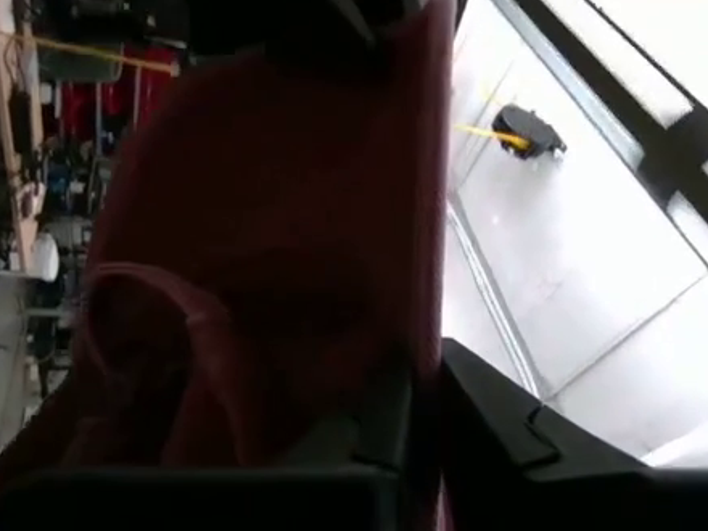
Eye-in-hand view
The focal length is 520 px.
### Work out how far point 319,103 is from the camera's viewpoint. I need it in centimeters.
roughly 16.0 cm

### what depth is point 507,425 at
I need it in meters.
roughly 0.066 m

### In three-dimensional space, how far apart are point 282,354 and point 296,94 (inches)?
roughly 3.2 in

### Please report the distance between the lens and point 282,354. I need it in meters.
roughly 0.140 m

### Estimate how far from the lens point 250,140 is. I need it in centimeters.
roughly 16.3 cm

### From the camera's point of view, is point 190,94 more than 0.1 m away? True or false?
true

